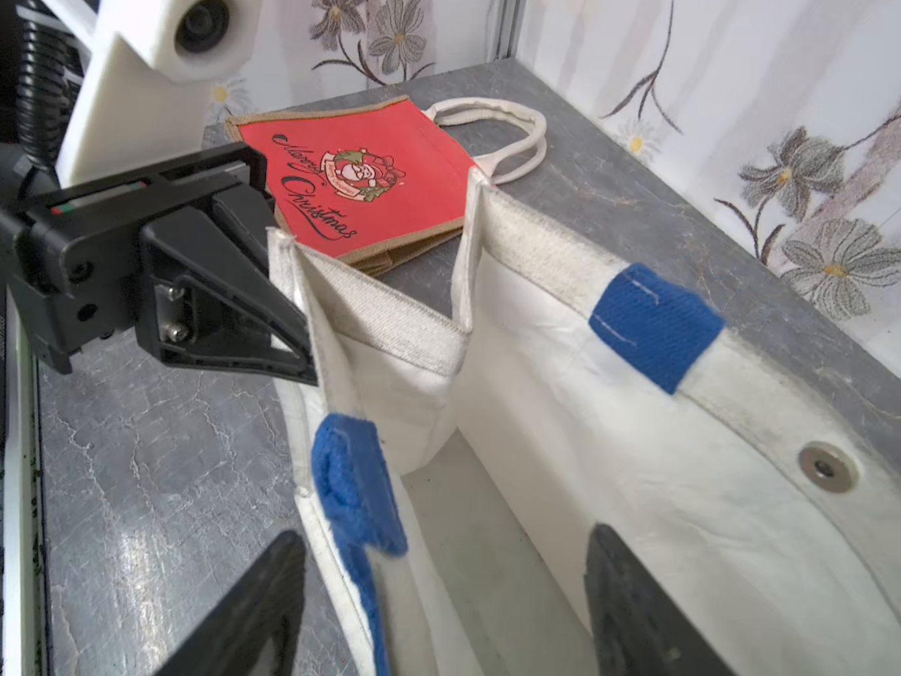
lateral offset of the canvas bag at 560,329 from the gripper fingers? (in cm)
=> right by 5.5 centimeters
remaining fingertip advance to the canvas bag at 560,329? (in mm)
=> 114 millimeters
